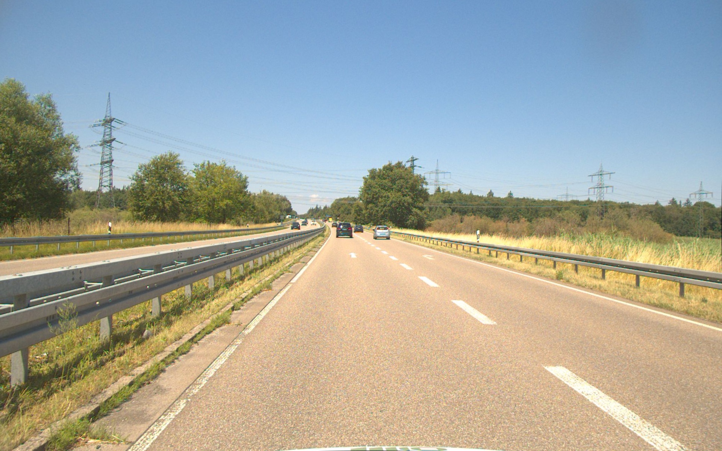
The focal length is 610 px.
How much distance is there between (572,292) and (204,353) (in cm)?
1018

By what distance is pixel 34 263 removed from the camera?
21571 mm

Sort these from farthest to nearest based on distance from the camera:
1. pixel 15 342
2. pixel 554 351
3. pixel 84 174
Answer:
pixel 84 174
pixel 554 351
pixel 15 342

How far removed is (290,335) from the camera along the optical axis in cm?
846

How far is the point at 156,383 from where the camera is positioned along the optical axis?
5.84 metres

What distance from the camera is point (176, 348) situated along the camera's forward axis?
7021 millimetres

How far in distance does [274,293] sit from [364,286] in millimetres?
2604

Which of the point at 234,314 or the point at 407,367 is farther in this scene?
the point at 234,314

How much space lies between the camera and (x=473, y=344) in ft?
26.1

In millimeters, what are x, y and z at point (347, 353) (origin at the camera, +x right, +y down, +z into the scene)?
(-234, 1527, 7360)

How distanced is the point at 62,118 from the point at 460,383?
46.9 meters

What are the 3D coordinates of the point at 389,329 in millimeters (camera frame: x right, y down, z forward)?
(330, 1525, 9053)

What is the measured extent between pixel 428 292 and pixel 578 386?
8288mm

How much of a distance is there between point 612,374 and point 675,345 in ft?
7.48

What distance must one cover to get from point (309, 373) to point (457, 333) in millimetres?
3147

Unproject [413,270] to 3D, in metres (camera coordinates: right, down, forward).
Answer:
(1.60, 1.60, 21.11)

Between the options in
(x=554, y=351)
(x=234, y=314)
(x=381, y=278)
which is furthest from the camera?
(x=381, y=278)

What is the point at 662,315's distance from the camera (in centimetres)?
1105

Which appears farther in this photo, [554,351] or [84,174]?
[84,174]

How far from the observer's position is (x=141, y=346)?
7.00 m

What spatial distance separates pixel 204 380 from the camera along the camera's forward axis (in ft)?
19.5

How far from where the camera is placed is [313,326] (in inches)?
362

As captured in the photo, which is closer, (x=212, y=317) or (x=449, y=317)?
(x=212, y=317)
